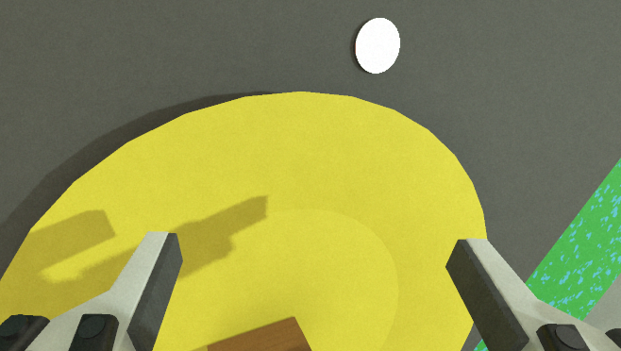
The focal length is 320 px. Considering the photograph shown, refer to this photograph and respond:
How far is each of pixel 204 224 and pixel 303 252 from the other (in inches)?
1.92

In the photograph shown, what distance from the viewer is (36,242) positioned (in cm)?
9.4

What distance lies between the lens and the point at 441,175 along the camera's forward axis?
15.3cm

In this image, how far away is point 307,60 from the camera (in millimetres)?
126

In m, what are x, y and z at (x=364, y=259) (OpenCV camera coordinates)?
(0.026, 0.042, 0.163)

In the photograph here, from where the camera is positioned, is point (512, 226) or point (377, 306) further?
point (512, 226)

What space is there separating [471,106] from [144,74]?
0.146 m

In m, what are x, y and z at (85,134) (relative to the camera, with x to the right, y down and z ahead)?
(-0.077, -0.014, 0.103)

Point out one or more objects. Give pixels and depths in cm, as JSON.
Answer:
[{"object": "plate", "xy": [271, 247], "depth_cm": 14.0}, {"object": "coin", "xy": [376, 45], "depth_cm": 13.4}]

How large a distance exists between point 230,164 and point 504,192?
160mm

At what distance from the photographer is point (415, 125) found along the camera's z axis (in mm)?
138

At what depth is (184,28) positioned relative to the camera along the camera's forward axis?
0.107 meters

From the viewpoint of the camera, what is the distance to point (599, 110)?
8.02 inches

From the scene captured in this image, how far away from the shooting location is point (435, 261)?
17.4cm

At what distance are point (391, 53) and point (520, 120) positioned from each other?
0.298 ft

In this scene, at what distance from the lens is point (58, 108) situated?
9.8 centimetres
